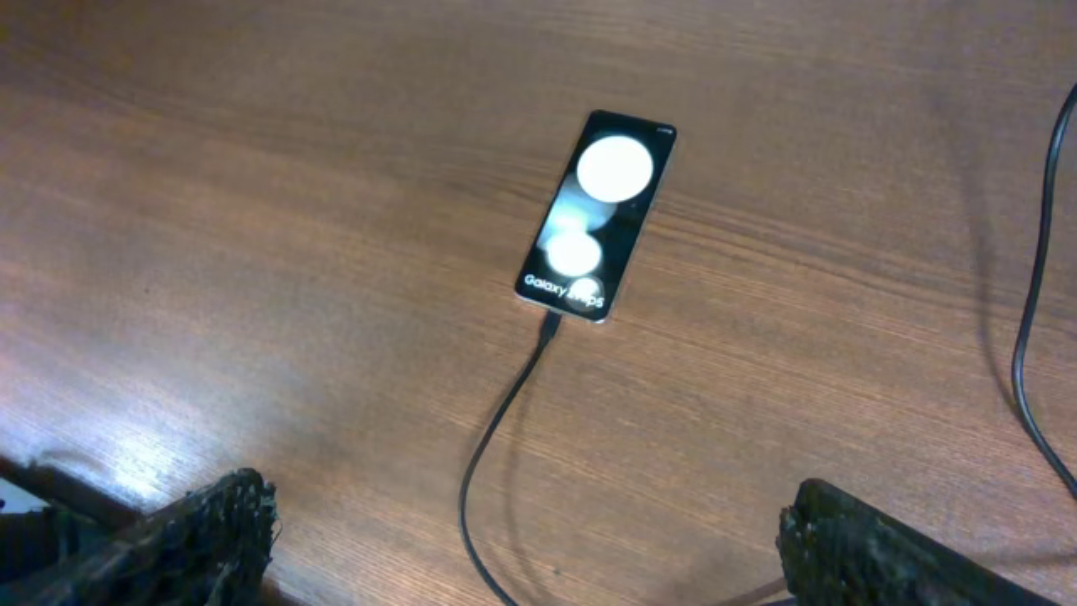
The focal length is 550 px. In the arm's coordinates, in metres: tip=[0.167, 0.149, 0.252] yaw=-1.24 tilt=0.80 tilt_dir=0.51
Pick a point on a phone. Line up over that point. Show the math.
Phone: pixel (574, 268)
Where the gripper would land: (612, 504)
Offset right in the picture ≈ -0.020 m
Offset up in the picture ≈ 0.160 m
Picture right, in the arm's axes = (cos(yaw), sin(yaw)) = (cos(-1.24), sin(-1.24)) = (0.325, -0.946)
Picture up, in the arm's axes = (-sin(yaw), cos(yaw)) = (0.946, 0.325)
Move = offset right * picture right + offset up * picture up = -0.020 * (0.325, -0.946) + 0.160 * (0.946, 0.325) = (0.145, 0.071) m
Goal = tip + move = (0.167, 0.149) + (0.145, 0.071) = (0.312, 0.220) m
Distance to move = sqrt(0.145^2 + 0.071^2) = 0.161 m
Lined up already (within 0.02 m)? 0.161 >= 0.02, so no
